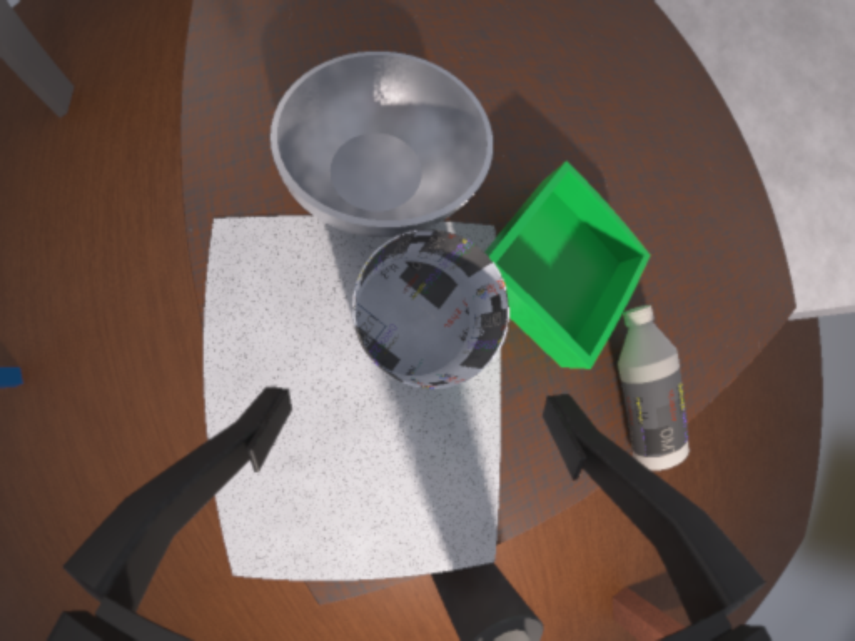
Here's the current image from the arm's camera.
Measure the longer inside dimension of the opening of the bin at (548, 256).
around 0.125 m
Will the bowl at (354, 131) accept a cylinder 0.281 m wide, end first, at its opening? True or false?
false
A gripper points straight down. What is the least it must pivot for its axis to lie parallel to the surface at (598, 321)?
around 1 deg
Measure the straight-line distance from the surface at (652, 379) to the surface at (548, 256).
around 0.152 m
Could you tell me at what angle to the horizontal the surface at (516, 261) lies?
around 0 deg
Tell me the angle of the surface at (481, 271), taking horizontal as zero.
around 89 deg
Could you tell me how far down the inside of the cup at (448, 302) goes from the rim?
around 0.068 m
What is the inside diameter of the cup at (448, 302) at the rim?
around 0.095 m
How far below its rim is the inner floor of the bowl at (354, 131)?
around 0.068 m
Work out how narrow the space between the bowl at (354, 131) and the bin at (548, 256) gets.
around 0.041 m
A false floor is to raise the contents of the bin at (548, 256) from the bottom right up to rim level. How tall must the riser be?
around 0.037 m
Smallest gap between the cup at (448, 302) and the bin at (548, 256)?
around 0.010 m
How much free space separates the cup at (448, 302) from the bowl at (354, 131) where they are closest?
around 0.005 m
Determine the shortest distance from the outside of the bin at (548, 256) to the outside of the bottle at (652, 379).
around 0.015 m
